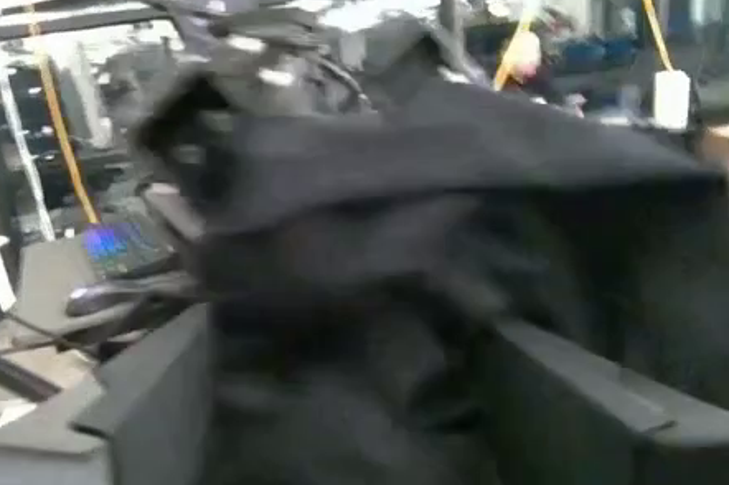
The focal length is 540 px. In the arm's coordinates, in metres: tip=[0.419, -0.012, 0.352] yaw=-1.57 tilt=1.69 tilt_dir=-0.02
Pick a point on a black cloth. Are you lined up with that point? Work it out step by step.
Black cloth: pixel (419, 215)
Spot straight below the gripper: (344, 321)
Offset right in the image ≈ 0.017 m
Offset up in the image ≈ -0.007 m (as if seen from straight overhead; perspective puts the point's pixel above the landing spot)
Image right, in the arm's axes = (cos(yaw), sin(yaw)) = (cos(-1.57), sin(-1.57)) = (0.001, -1.000)
Image up, in the arm's axes = (-sin(yaw), cos(yaw)) = (1.000, 0.001)
Move = offset right · image right + offset up · image up = 0.017 · (0.001, -1.000) + (-0.007) · (1.000, 0.001) = (-0.007, -0.017) m
Target = tip + move = (0.419, -0.012) + (-0.007, -0.017) = (0.412, -0.029) m
Distance to move = √((-0.007)² + (-0.017)²) = 0.018 m
Lined up (within 0.02 m)? 0.018 < 0.02, so yes
